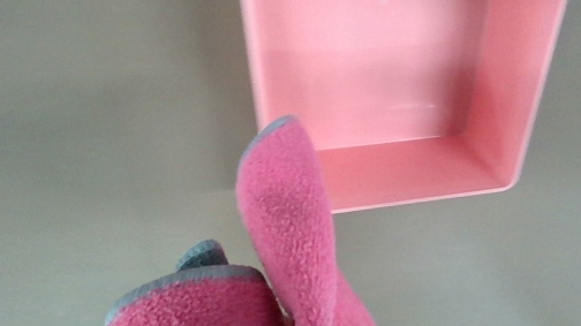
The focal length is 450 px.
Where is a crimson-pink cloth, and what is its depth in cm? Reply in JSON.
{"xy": [281, 195], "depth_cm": 16.2}
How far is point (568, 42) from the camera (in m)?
0.474
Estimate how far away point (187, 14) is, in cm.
38.2
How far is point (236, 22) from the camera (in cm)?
39.4
